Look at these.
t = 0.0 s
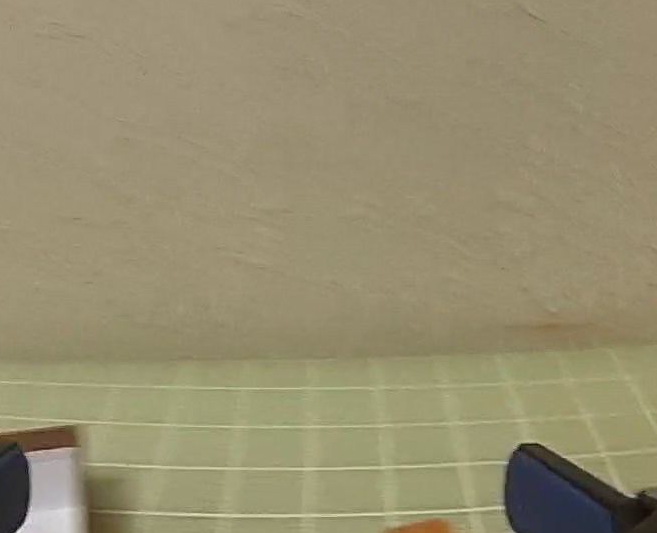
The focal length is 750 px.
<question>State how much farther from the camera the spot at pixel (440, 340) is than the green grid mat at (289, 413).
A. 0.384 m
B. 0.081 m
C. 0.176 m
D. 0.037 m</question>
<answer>B</answer>
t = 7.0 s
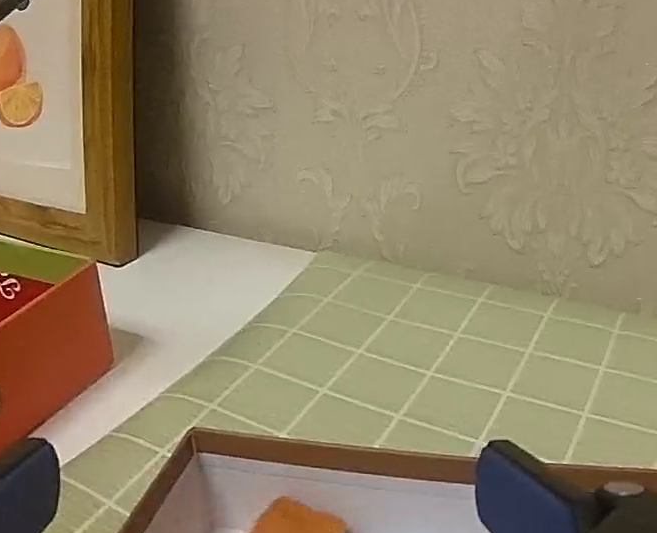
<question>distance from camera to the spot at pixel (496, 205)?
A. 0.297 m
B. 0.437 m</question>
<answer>B</answer>
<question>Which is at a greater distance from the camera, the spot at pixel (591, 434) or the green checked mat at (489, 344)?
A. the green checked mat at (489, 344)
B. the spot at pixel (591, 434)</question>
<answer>A</answer>
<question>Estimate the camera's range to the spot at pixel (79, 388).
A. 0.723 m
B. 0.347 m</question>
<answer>B</answer>
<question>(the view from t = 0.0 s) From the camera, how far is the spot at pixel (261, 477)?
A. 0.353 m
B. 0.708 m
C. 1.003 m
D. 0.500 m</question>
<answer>A</answer>
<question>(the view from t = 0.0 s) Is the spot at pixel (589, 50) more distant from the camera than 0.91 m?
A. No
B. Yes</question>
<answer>A</answer>
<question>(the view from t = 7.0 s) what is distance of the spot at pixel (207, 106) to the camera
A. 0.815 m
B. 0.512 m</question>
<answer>B</answer>
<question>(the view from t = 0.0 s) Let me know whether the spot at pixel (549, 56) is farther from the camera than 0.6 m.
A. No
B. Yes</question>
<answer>A</answer>
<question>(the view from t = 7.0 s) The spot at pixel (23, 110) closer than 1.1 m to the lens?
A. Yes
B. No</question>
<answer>A</answer>
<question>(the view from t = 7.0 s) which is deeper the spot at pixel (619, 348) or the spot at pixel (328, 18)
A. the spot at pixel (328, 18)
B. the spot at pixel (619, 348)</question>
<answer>A</answer>
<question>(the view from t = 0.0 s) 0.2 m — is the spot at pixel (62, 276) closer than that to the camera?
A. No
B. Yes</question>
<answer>A</answer>
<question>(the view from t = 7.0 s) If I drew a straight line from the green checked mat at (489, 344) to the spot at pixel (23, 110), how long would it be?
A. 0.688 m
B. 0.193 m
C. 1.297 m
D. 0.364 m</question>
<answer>D</answer>
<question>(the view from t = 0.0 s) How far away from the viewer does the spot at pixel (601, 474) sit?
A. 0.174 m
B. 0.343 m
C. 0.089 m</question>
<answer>B</answer>
